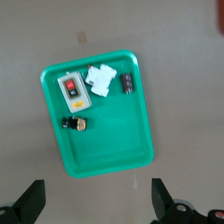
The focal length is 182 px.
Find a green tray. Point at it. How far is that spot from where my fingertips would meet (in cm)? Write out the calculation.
Where the fingertips would meet: at (99, 182), depth ≈ 16.4 cm
Green tray: at (100, 159), depth ≈ 55.4 cm
Ahead = object depth − fingertip depth = 55.4 − 16.4 = 39.0 cm
Right of the fingertips ≈ -2.2 cm
Down from the fingertips ≈ 7.7 cm
Straight-line distance = √(ahead² + right² + down²) = √(39.0² + (-2.2)² + 7.7²) = 39.8 cm
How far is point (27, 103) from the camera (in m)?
0.520
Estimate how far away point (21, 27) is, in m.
0.476
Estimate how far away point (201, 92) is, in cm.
50.8
